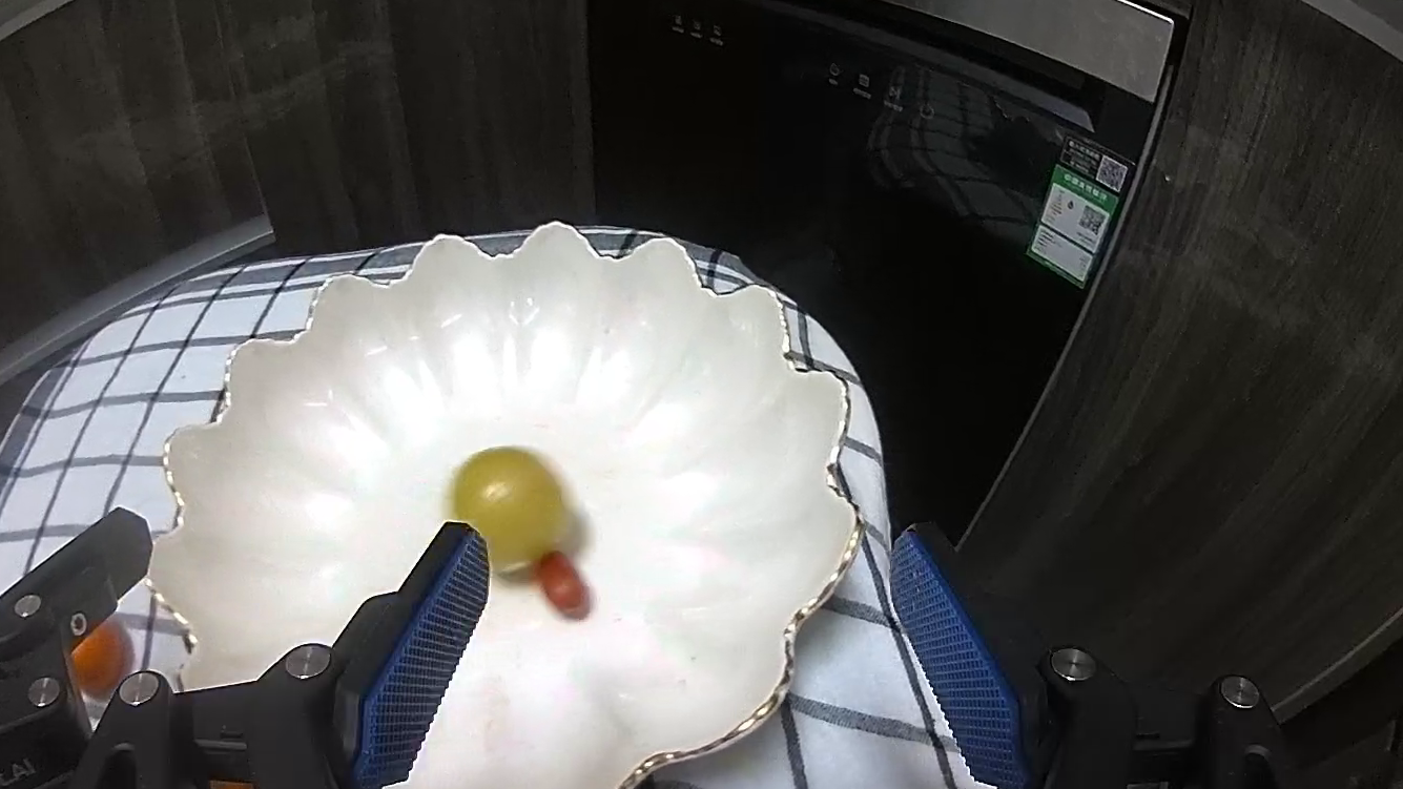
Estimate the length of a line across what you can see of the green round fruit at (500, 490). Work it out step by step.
Actual size ≈ 4.7 cm
Edge pixels: (472, 456), (549, 551)
Size in the image = √((549 − 472)² + (551 − 456)²) = 122 px
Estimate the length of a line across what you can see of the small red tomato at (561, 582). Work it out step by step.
Actual size ≈ 2.8 cm
Edge pixels: (544, 557), (585, 618)
Size in the image = √((585 − 544)² + (618 − 557)²) = 73 px
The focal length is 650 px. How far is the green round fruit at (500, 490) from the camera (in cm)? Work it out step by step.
Distance = focal length × actual size ÷ size in the image = 650 × 4.7 ÷ 122 = 25.0 cm
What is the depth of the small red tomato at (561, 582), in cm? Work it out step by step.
Distance = focal length × actual size ÷ size in the image = 650 × 2.8 ÷ 73 = 24.9 cm
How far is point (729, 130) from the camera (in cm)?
56.3
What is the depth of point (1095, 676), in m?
0.066
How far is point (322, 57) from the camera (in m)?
0.538
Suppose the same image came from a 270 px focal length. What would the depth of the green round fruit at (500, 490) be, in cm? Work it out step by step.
Distance = focal length × actual size ÷ size in the image = 270 × 4.7 ÷ 122 = 10.4 cm
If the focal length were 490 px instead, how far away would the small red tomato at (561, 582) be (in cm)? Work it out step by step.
Distance = focal length × actual size ÷ size in the image = 490 × 2.8 ÷ 73 = 18.8 cm
